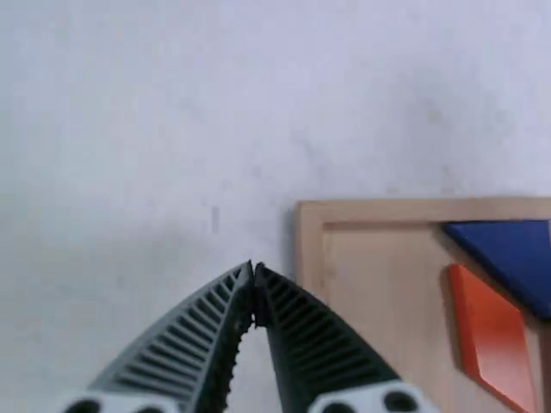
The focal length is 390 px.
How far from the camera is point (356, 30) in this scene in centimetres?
17.6

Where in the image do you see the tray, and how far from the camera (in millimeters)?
(308,225), 157 millimeters

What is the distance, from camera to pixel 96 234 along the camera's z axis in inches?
6.00

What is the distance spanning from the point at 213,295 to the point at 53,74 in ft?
0.385

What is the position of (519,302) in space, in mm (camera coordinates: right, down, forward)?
(105, 41, 168)

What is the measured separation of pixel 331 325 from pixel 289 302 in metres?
0.014

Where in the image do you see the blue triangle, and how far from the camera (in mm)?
[507, 249], 165 mm

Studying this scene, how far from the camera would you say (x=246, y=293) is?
11.6 centimetres

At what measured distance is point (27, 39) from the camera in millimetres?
157

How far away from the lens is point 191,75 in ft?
0.538

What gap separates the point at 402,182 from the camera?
17.1cm

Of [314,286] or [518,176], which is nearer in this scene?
[314,286]

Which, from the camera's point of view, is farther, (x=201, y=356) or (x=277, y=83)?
(x=277, y=83)

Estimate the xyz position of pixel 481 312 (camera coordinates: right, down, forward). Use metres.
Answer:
(0.084, 0.043, 0.160)

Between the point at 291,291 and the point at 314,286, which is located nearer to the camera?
the point at 291,291

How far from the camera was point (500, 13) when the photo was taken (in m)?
0.186

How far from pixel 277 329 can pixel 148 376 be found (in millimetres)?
32

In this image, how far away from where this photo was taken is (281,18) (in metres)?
0.172
